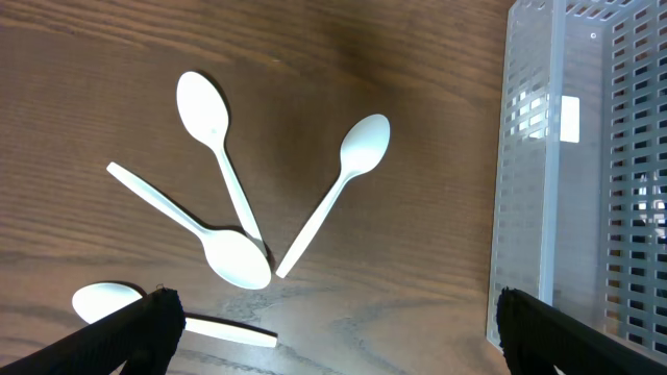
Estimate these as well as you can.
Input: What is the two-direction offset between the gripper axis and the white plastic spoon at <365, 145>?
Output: It's 2.6 cm to the right and 2.7 cm down in the gripper's frame.
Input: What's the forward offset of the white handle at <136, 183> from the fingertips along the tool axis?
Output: Estimated 18.7 cm.
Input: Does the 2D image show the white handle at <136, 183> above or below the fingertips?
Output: In the 2D image, the white handle at <136, 183> is above the fingertips.
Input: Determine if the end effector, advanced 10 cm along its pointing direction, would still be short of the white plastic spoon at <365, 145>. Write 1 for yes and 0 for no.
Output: 1
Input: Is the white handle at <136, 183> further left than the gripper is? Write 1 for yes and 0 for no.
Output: 1
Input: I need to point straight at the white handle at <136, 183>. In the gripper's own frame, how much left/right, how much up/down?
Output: The in-plane displacement from the gripper axis to the white handle at <136, 183> amounts to 16.9 cm to the left and 5.0 cm down.
